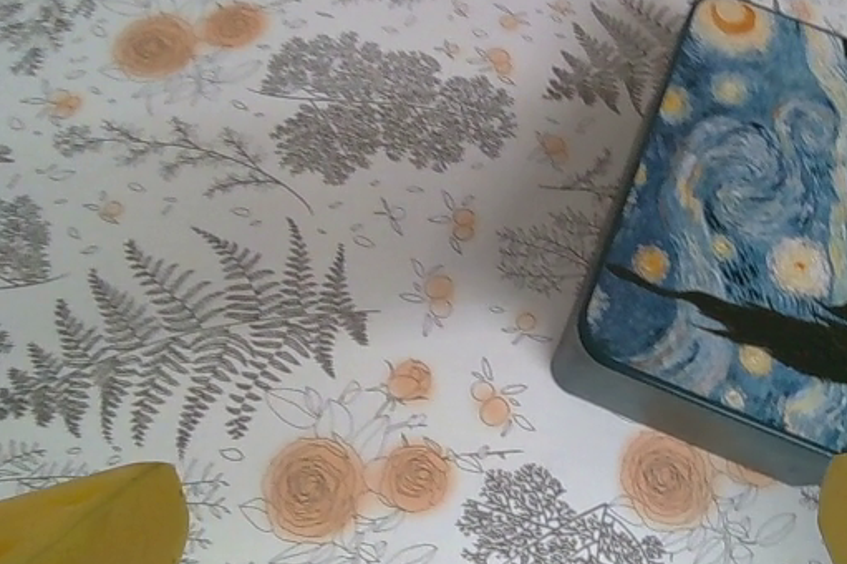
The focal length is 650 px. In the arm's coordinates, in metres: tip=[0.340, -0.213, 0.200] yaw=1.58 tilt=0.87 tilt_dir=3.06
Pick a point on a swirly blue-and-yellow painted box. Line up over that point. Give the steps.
Swirly blue-and-yellow painted box: pixel (769, 316)
Where the gripper would land: (457, 519)
Gap right in the picture: about 0.105 m
Gap up in the picture: about 0.062 m
Picture right, in the arm's axes = (cos(yaw), sin(yaw)) = (cos(1.58), sin(1.58)) = (-0.009, 1.000)
Picture up, in the arm's axes = (-sin(yaw), cos(yaw)) = (-1.000, -0.009)
Move = gap right * picture right + gap up * picture up = 0.105 * (-0.009, 1.000) + 0.062 * (-1.000, -0.009) = (-0.063, 0.104) m
New position = tip + move = (0.340, -0.213) + (-0.063, 0.104) = (0.277, -0.109) m
Distance to move = sqrt((-0.063)^2 + 0.104^2) = 0.122 m
Already lined up (within 0.02 m)? 0.122 >= 0.02, so no
